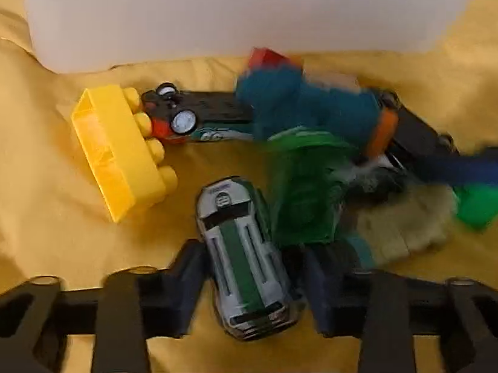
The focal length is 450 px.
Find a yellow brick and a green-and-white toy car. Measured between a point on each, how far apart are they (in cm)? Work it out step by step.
Yellow brick: at (123, 153), depth ≈ 16.2 cm
Green-and-white toy car: at (250, 259), depth ≈ 14.2 cm
Offset in the image plane ≈ 5.8 cm
Depth offset = 16.2 − 14.2 = 2.0 cm
Distance = √(offset in the image plane² + depth offset²) = √(5.8² + 2.0²) = 6.1 cm
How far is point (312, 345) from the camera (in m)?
0.162
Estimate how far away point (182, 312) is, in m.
0.103
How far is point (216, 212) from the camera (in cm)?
15.2
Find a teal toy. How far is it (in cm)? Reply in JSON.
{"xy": [313, 108], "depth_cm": 17.1}
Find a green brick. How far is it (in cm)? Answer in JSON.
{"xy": [307, 186], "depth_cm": 14.5}
